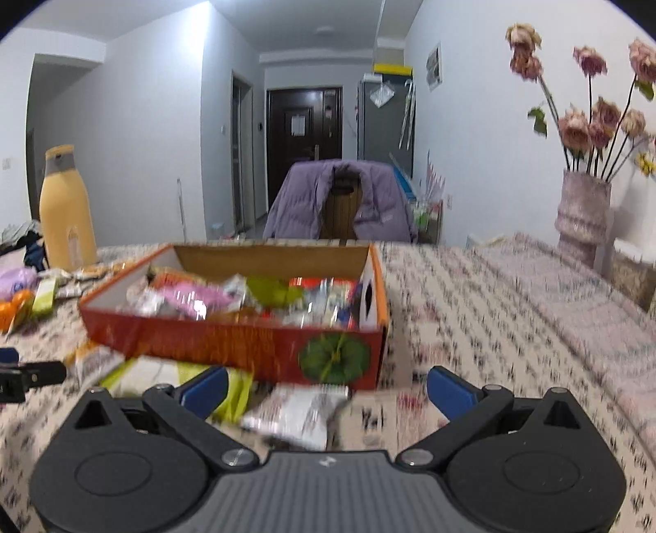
<question>For this image, determine the depth of pixel x=220, y=83. In feet, please. Number only.</question>
<answer>8</answer>
<question>Camera distance of pixel x=254, y=186 (feet)? Number only.</question>
<answer>13</answer>
<question>Find the real distance, not the image one, between pixel x=220, y=83 and pixel x=274, y=101. In feet, please. Number only.</question>
<answer>6</answer>
<question>Tell me the distance from the viewpoint to pixel x=274, y=101. In feet, please. Number only.</question>
<answer>13</answer>
<question>how far away is pixel x=539, y=413 from pixel x=224, y=68
In feet, please. Number only.</question>
<answer>12</answer>
